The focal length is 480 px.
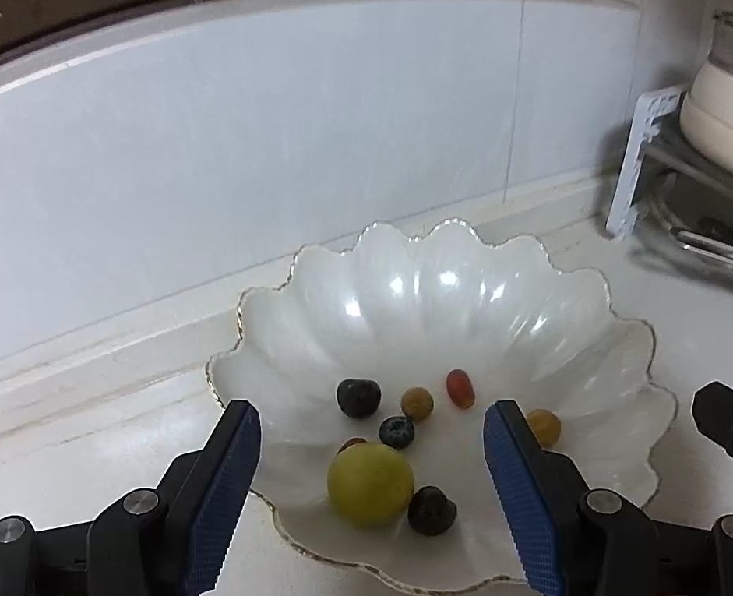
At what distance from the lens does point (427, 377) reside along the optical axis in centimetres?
34.6

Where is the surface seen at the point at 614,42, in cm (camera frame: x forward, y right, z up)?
(39.2, 25.5, 26.1)

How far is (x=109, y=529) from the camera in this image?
66 mm

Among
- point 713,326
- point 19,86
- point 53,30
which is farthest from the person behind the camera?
point 713,326

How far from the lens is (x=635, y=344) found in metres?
0.285

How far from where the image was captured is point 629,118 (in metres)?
0.470

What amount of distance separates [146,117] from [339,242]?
0.603ft

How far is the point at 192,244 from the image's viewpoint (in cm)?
32.5

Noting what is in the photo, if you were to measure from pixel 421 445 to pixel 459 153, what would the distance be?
240 millimetres

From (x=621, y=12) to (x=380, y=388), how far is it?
1.421 ft

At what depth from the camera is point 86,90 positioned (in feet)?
0.745

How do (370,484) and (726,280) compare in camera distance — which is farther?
(726,280)

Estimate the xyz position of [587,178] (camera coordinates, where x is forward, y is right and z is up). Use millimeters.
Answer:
(493, 252, 136)

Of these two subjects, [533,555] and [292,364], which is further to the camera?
[292,364]

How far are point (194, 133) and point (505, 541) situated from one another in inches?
12.23

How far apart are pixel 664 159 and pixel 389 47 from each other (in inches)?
10.93

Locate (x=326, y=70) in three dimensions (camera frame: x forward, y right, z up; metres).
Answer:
(0.294, -0.027, 0.152)

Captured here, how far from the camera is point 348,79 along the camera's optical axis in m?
0.306

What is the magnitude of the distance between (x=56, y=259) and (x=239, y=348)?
14.4 centimetres

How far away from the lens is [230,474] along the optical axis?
9.3 cm

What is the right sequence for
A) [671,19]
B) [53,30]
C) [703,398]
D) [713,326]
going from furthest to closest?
[671,19] → [713,326] → [53,30] → [703,398]

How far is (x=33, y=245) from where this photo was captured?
0.262 m

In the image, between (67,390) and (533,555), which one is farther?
(67,390)
